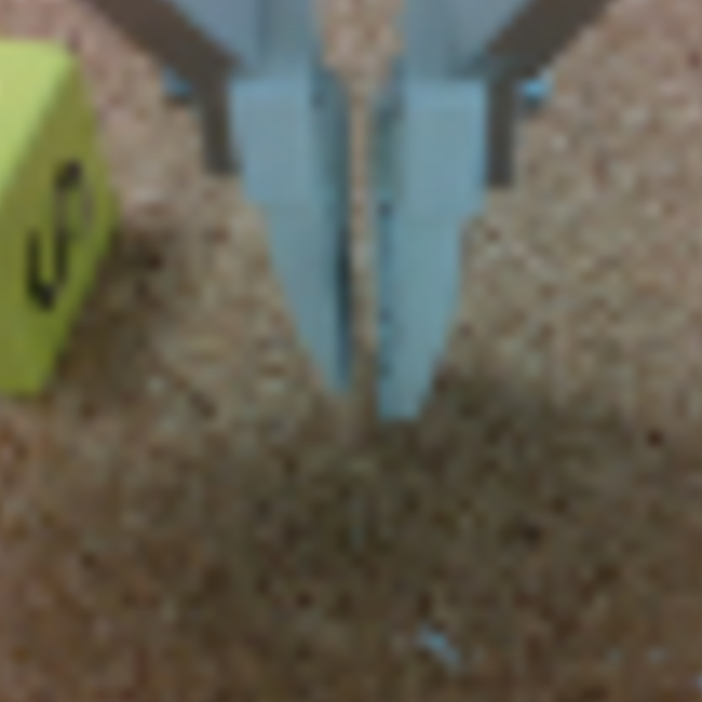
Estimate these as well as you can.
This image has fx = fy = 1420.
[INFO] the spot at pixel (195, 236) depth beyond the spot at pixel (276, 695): 0.047m.
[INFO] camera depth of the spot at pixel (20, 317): 0.188m.
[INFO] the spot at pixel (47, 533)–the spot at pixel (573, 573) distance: 0.067m.
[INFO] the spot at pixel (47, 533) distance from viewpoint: 0.185m.
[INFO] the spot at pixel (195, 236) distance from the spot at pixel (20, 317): 0.037m.
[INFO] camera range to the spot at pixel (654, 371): 0.196m.
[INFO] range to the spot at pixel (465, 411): 0.193m.
